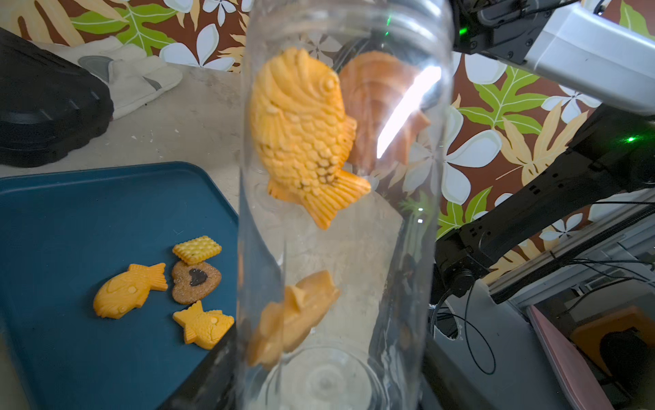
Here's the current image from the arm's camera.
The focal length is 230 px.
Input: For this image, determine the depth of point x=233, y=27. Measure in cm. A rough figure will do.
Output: Roughly 65 cm from the viewpoint.
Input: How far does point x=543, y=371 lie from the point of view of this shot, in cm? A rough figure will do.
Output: It's about 57 cm away.
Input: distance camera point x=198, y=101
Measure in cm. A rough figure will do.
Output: Looks like 51 cm.
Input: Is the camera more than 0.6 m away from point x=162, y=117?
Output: No
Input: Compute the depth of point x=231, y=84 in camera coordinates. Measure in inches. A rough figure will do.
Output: Estimated at 26 in.
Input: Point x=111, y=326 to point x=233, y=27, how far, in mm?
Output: I get 726 mm.
